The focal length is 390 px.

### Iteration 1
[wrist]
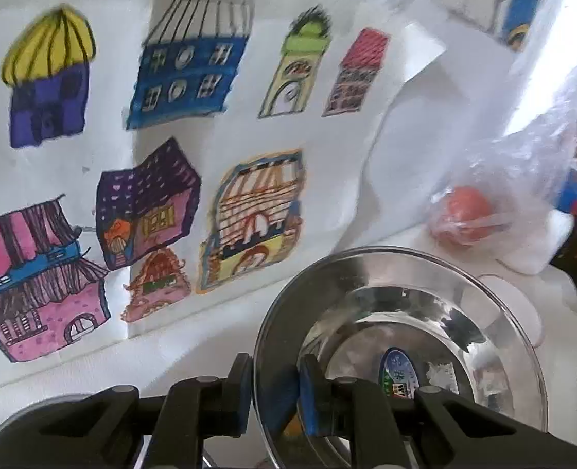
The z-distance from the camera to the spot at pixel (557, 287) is forty-two centimetres.
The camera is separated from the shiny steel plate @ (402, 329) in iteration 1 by nineteen centimetres.
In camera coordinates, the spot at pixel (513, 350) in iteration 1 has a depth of seventeen centimetres.

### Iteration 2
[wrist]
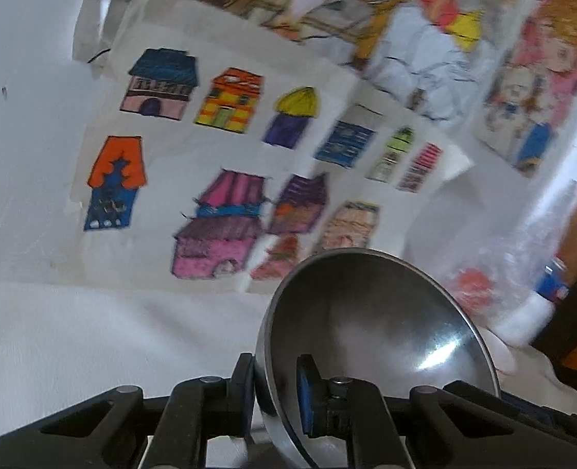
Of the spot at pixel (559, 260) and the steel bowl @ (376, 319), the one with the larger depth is the spot at pixel (559, 260).
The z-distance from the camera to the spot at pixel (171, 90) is twenty-four centimetres.
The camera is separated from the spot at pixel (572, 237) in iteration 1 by sixty-three centimetres.

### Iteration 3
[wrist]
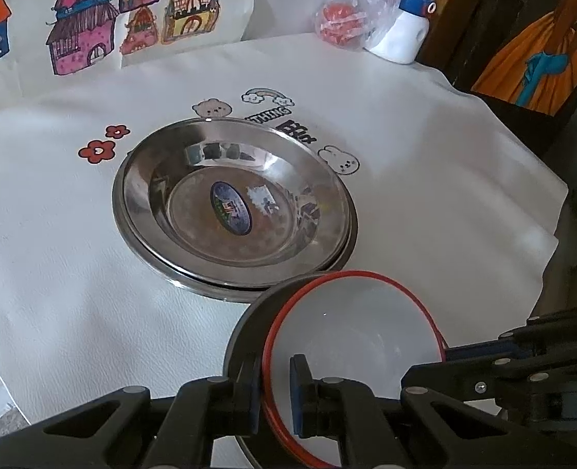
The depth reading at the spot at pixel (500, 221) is thirty-eight centimetres.
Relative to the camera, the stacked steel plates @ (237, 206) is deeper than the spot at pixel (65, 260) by six centimetres.
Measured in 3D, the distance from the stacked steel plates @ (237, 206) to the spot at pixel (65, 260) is thirteen centimetres.
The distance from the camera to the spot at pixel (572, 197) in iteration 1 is thirty-five centimetres.
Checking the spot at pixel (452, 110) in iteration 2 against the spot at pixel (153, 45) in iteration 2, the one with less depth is the spot at pixel (153, 45) in iteration 2.
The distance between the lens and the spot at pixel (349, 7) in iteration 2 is twenty-six centimetres.
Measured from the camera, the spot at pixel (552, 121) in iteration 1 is thirty centimetres away.
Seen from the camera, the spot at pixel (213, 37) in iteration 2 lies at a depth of twenty-three centimetres.
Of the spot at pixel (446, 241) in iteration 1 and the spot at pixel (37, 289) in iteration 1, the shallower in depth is the spot at pixel (37, 289) in iteration 1.
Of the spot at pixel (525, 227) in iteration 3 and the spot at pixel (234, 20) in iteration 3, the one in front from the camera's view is the spot at pixel (525, 227) in iteration 3.
